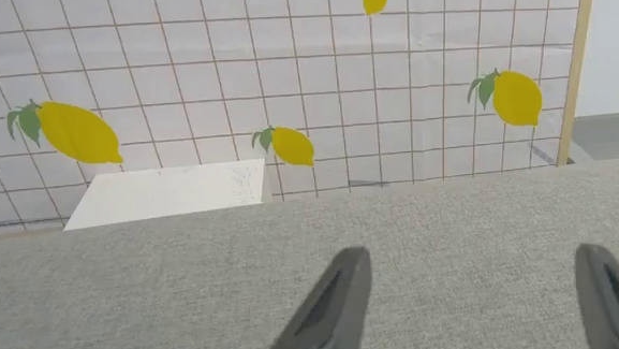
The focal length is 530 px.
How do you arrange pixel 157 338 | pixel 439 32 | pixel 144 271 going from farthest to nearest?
pixel 439 32, pixel 144 271, pixel 157 338

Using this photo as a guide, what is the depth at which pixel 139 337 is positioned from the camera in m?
0.194

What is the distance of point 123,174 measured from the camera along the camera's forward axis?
2.629 ft

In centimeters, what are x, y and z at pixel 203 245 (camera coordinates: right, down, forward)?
(-4.5, 3.1, 24.7)

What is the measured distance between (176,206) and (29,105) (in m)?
0.219

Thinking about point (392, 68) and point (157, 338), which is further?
point (392, 68)

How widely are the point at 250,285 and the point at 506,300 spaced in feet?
0.323

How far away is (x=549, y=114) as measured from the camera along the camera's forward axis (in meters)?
0.766

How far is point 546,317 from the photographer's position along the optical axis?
0.548 ft

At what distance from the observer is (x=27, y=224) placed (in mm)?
830

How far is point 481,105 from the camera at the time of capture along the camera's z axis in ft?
2.486

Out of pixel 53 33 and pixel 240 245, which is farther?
pixel 53 33

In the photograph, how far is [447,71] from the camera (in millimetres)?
733

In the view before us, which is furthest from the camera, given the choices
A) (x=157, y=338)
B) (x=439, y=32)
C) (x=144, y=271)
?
(x=439, y=32)

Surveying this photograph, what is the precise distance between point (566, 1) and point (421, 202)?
1.925 ft

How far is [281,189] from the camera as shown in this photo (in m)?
0.798

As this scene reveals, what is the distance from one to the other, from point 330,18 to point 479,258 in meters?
0.552

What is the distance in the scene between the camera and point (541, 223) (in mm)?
220

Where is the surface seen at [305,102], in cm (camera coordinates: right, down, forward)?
(-0.3, -9.8, 75.3)

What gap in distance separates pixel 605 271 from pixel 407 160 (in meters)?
0.715

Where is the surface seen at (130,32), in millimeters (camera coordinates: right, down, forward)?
(-204, -166, 710)

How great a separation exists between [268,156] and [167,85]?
0.505 feet
